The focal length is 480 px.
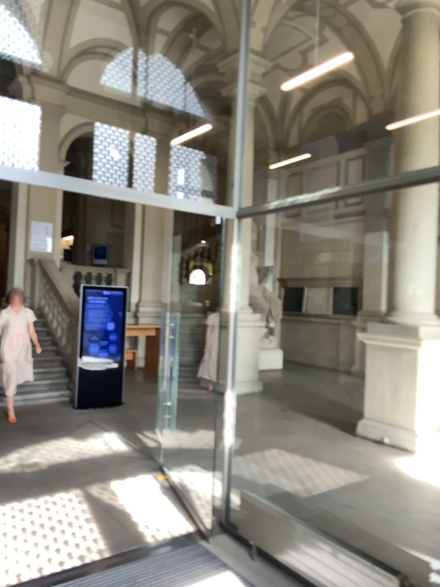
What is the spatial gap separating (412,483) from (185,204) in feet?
10.8

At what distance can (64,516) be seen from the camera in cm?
351

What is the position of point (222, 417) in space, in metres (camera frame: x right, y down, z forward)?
(0.02, 0.97, 3.57)

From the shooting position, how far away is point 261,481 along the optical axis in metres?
4.39

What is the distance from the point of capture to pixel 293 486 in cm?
429

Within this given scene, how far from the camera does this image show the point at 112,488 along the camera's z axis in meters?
4.03

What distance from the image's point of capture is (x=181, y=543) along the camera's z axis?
10.6ft

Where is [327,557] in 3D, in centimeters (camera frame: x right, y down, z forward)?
(57, 142, 252)

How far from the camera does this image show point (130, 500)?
3832mm

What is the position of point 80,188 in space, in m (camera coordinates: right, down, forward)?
(-0.84, -0.60, 2.89)

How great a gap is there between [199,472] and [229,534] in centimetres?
116

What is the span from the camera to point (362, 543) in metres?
3.34

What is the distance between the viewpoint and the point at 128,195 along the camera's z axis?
3178 millimetres

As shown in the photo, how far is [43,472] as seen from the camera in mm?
4305
